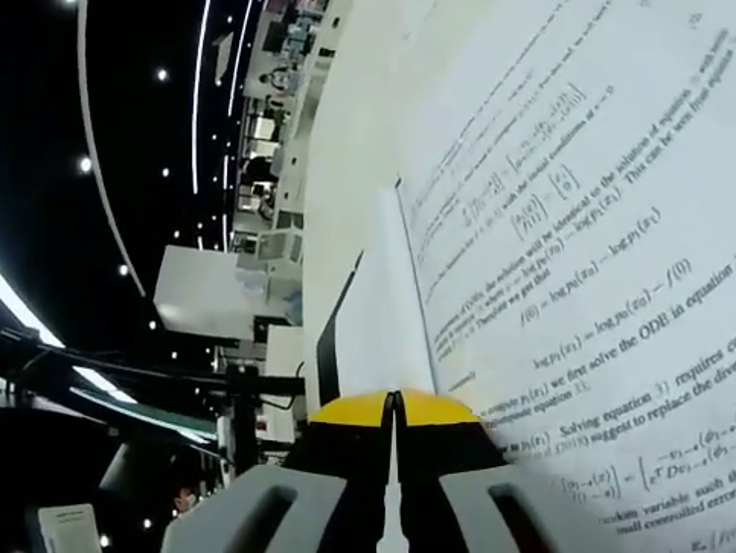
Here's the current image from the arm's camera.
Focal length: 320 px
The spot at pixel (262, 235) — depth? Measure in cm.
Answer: about 299.9 centimeters
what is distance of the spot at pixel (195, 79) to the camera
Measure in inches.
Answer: about 148.2 inches
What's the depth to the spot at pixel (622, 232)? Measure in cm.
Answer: about 5.7 centimeters
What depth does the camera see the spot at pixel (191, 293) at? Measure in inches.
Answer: about 158.0 inches
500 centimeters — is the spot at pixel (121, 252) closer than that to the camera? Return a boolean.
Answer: true
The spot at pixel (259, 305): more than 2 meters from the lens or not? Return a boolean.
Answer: true
